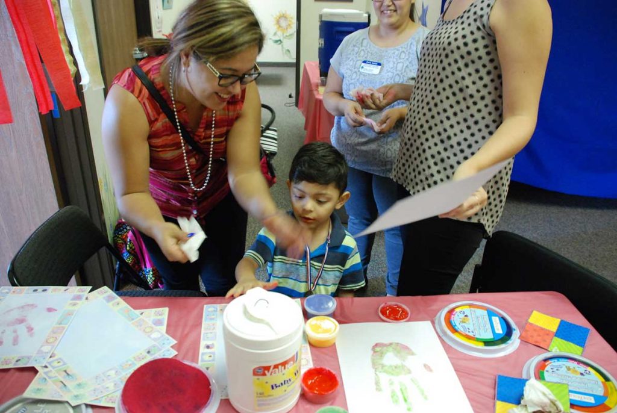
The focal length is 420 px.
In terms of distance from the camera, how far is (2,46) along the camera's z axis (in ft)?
4.32

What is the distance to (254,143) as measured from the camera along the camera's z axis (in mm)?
1225

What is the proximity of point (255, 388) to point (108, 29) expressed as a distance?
85.0 inches

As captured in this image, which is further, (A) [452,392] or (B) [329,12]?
(B) [329,12]

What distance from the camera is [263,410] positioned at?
28.2 inches

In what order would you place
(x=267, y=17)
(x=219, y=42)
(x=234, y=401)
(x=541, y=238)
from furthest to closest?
(x=267, y=17) > (x=541, y=238) > (x=219, y=42) > (x=234, y=401)

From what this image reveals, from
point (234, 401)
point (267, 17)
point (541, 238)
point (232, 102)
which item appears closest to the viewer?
point (234, 401)

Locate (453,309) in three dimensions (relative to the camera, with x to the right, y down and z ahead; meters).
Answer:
(0.34, 0.24, 1.00)

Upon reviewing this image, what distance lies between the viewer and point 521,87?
95 cm

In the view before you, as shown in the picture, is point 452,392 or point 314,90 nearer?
point 452,392

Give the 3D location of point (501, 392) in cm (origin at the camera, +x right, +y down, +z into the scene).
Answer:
(37, 35, 80)

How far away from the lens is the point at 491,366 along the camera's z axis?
2.85 feet

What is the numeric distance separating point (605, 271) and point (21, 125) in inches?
117

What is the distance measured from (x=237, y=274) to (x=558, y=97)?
289cm

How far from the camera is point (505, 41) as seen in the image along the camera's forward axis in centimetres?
94

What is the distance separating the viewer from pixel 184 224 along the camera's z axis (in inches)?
40.3

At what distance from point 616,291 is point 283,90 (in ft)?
19.0

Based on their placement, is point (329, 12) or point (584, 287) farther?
point (329, 12)

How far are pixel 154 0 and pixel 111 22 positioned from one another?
2.42ft

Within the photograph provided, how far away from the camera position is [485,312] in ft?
3.30

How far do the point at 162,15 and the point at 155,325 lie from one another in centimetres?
282

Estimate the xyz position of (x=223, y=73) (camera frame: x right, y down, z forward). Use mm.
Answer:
(-191, -297, 947)

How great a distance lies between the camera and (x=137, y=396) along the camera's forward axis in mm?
728
